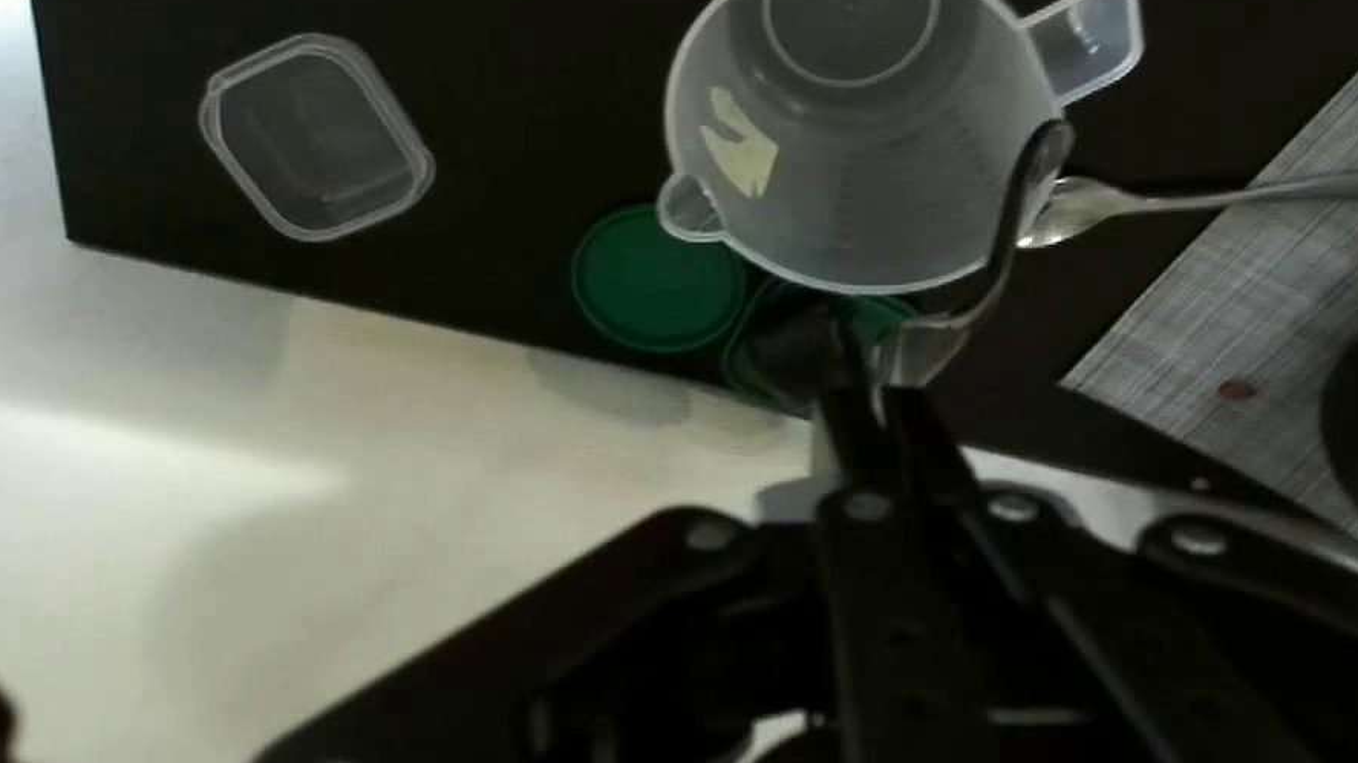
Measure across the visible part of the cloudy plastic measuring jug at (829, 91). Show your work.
Actual size ≈ 14.6 cm
Endpoints: (666, 98), (1115, 80)
Apparent size = √((1115 − 666)² + (98 − 80)²) = 449 px
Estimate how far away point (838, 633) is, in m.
0.097
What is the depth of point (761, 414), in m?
0.604
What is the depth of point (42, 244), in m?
0.595
